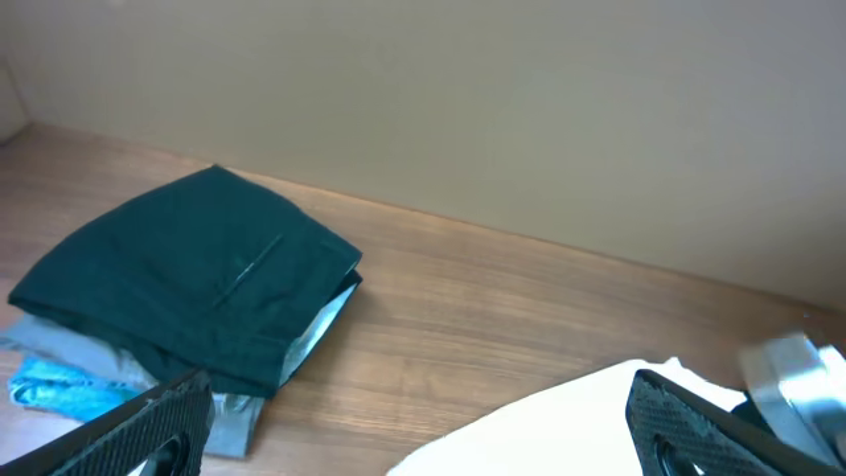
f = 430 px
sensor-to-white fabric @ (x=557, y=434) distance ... 556 millimetres.
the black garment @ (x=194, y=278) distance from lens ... 461 millimetres.
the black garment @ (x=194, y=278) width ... 258 millimetres.
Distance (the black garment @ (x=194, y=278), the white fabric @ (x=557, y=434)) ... 481 millimetres.
